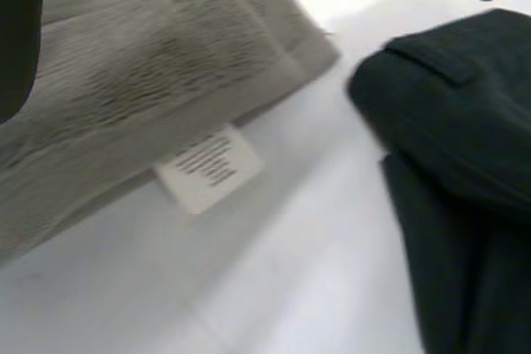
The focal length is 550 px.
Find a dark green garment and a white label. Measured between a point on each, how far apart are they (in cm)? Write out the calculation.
Dark green garment: at (528, 188), depth ≈ 22.0 cm
White label: at (211, 167), depth ≈ 23.8 cm
Difference across the image ≈ 13.0 cm
Depth difference = 23.8 − 22.0 = 1.8 cm
Distance = √(difference across the image² + depth difference²) = √(13.0² + 1.8²) = 13.1 cm
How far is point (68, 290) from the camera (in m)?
0.18
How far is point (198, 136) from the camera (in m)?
0.24
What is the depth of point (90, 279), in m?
0.19
